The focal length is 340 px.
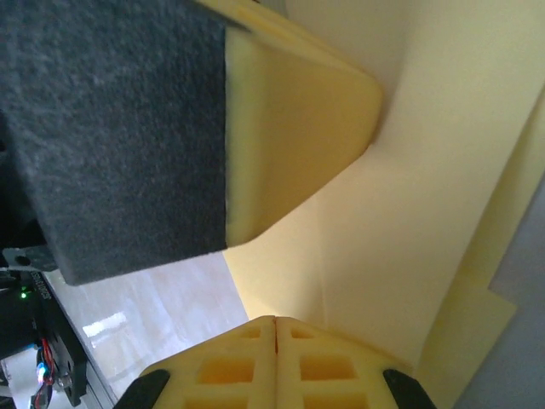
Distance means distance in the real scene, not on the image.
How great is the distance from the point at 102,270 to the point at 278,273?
54mm

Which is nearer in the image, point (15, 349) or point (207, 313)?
point (207, 313)

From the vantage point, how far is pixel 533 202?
0.058m

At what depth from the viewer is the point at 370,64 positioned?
0.239 ft

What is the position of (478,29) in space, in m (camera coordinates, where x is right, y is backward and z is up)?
(0.036, -0.059, 0.032)

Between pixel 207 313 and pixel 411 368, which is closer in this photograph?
pixel 411 368

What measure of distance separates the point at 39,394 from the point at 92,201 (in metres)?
0.378

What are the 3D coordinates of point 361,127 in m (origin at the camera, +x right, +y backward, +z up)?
(0.018, -0.068, 0.016)

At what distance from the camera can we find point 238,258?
11.5 centimetres

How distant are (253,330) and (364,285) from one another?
0.030m

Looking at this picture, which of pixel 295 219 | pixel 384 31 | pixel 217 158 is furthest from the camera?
pixel 295 219

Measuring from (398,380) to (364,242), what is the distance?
1.24 inches

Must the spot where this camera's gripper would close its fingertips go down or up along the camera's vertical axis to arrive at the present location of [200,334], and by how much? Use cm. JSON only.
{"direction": "down", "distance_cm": 1.8}

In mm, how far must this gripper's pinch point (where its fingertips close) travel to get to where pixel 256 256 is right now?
26

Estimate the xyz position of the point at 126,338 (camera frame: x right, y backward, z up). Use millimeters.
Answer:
(-89, -202, -79)

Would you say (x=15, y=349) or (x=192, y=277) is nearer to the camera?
(x=192, y=277)

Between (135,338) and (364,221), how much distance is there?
16.7 cm

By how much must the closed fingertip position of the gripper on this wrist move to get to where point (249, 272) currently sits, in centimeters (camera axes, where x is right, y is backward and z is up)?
(-0.8, -0.5, 1.7)

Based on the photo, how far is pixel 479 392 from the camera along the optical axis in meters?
0.070

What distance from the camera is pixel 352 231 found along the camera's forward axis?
0.274 ft

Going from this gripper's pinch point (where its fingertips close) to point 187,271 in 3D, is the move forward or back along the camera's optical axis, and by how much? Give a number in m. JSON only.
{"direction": "forward", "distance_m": 0.047}

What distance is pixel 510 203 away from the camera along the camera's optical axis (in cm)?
6.0

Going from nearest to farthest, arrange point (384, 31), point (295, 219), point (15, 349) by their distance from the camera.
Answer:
point (384, 31) → point (295, 219) → point (15, 349)

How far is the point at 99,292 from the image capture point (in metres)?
0.221

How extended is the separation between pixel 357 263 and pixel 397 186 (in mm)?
22

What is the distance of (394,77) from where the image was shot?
2.75 inches

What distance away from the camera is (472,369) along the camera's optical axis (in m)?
0.070
